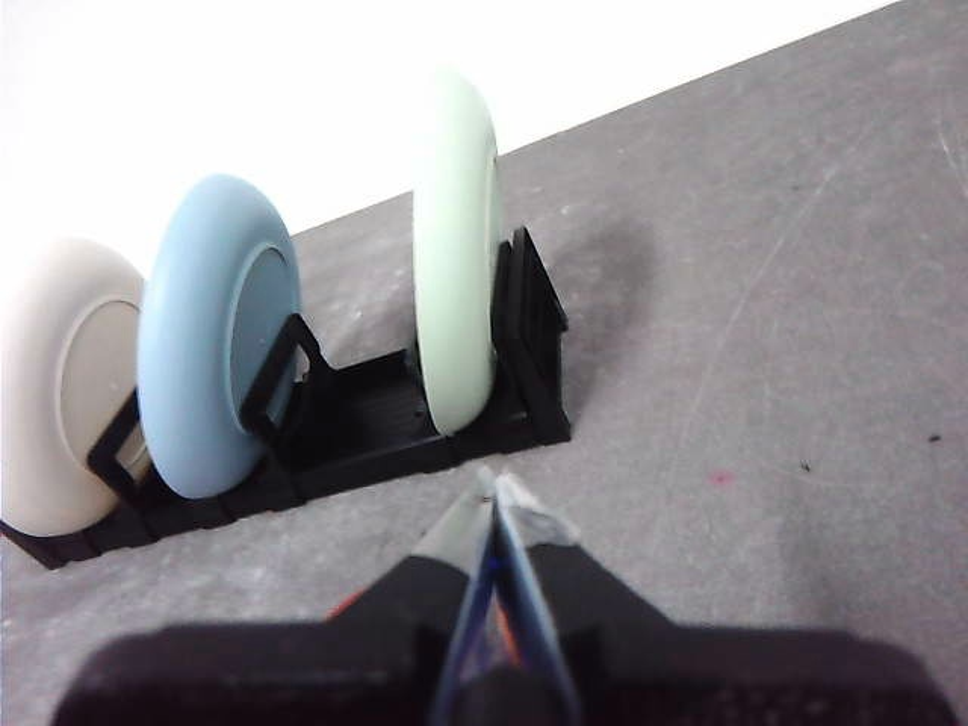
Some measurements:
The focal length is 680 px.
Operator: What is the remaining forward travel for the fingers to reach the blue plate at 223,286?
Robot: About 0.237 m along the axis.
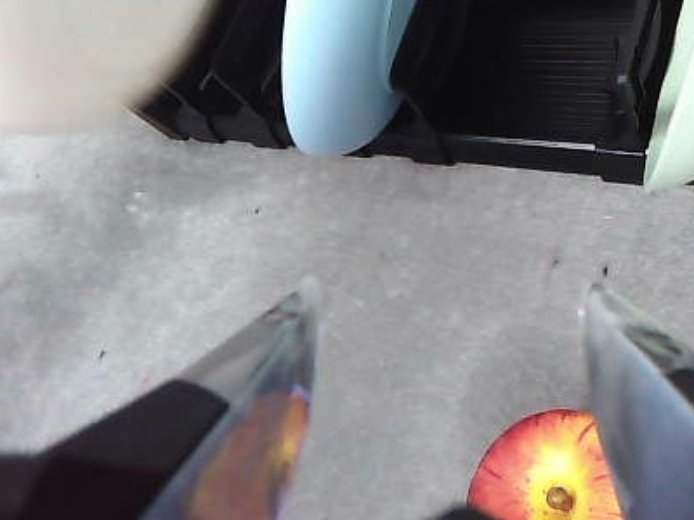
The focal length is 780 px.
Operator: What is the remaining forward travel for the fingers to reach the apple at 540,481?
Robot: About 0.093 m along the axis.
